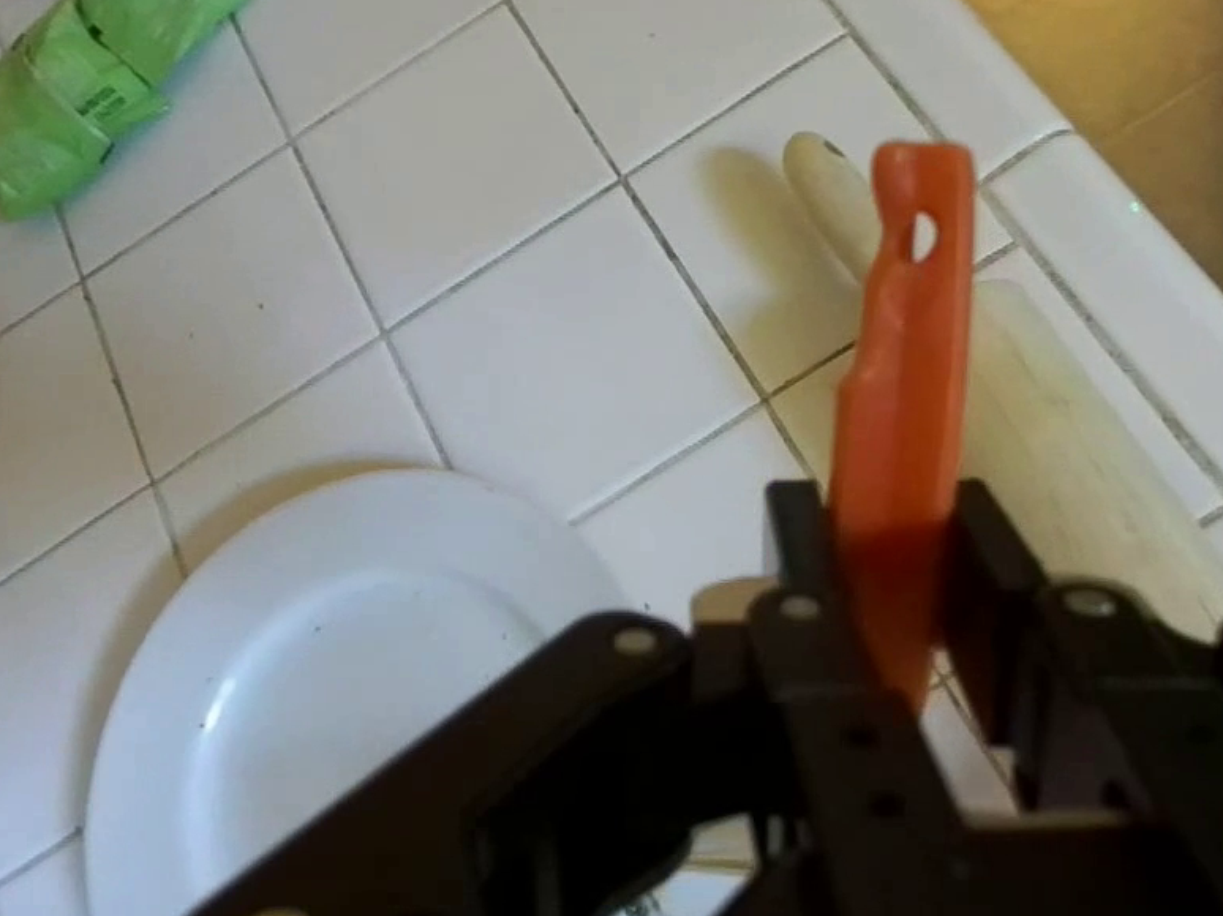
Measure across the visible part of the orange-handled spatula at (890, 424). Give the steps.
Physical size ≈ 1.7 cm
Opposite edges: (834, 420), (963, 430)
Apparent size = √((963 − 834)² + (430 − 420)²) = 129 px
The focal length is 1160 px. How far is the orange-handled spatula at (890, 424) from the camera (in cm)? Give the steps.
Depth = focal length × physical size / apparent size = 1160 × 1.7 / 129 = 15.3 cm
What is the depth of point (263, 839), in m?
0.392
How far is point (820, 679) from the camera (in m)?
0.110
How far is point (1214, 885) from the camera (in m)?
0.079
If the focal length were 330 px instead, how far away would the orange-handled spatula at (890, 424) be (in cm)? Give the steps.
Depth = focal length × physical size / apparent size = 330 × 1.7 / 129 = 4.3 cm
